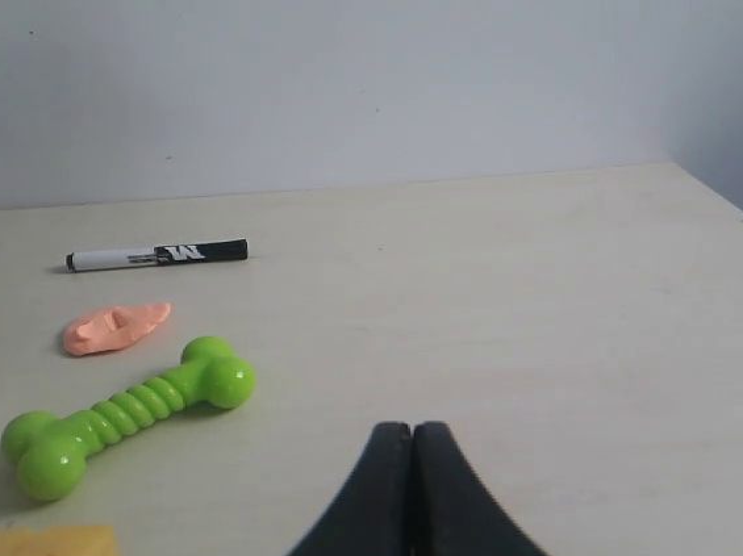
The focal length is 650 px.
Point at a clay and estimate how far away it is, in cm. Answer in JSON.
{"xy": [116, 327], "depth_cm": 46.5}
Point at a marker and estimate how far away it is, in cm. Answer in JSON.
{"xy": [159, 254], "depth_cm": 55.1}
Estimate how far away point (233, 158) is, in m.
0.666
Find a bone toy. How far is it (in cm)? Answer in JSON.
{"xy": [133, 414], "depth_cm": 37.1}
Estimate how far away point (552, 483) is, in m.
0.348
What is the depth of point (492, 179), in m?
0.715
